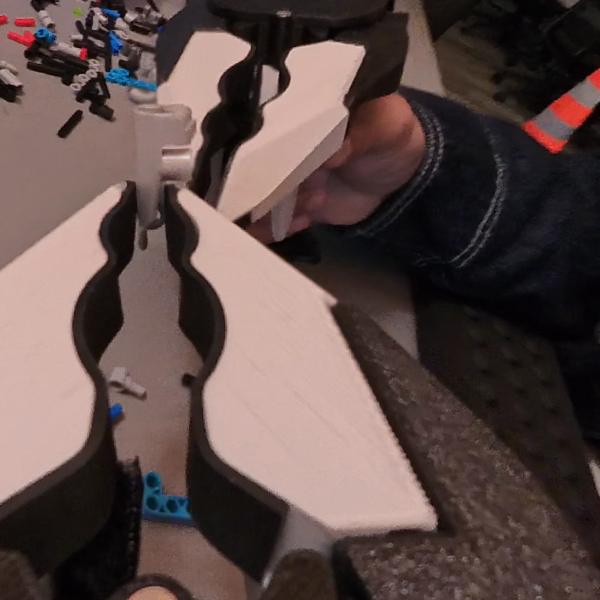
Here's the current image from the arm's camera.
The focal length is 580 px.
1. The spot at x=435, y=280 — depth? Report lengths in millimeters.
About 411 mm.
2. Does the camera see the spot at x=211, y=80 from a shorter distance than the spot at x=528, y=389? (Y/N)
Y.
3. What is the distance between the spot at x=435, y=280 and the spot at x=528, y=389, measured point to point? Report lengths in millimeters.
About 81 mm.
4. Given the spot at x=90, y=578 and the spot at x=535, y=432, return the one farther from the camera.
The spot at x=535, y=432.
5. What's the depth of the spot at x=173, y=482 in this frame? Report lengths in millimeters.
About 235 mm.
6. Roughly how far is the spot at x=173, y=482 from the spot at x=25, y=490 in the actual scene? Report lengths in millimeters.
About 180 mm.
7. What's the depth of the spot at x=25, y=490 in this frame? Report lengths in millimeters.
About 63 mm.
